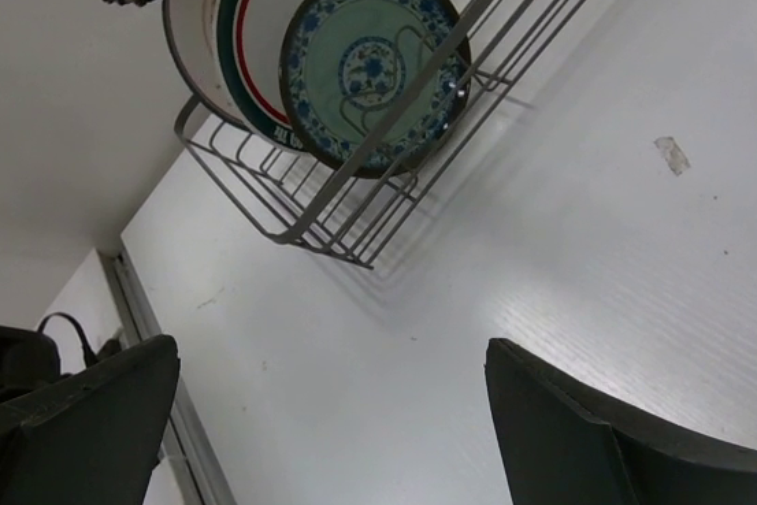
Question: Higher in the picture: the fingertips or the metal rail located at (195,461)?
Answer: the fingertips

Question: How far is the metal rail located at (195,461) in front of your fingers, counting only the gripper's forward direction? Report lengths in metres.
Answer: 0.10 m

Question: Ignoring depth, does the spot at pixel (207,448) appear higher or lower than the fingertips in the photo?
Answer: lower

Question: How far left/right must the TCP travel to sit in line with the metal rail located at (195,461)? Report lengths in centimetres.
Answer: left by 13 cm

